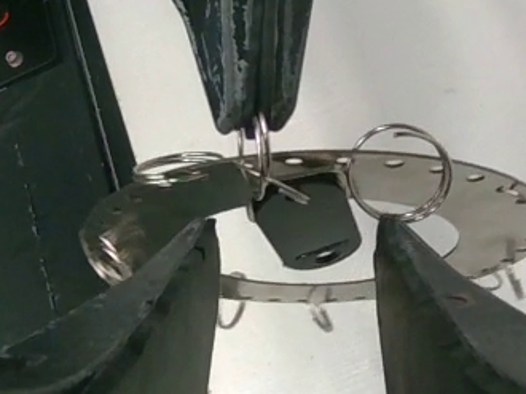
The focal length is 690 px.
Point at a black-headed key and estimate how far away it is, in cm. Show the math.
Location: (310, 225)
Edges: (266, 238), (350, 207)
Size in pixels = √((350 − 266)² + (238 − 207)²) = 90 px
True size ≈ 2.1 cm
Depth = focal length × true size ÷ size in pixels = 690 × 2.1 ÷ 90 = 16.1 cm
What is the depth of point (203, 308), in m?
0.122
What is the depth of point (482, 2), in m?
0.496
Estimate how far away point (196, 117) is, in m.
0.515
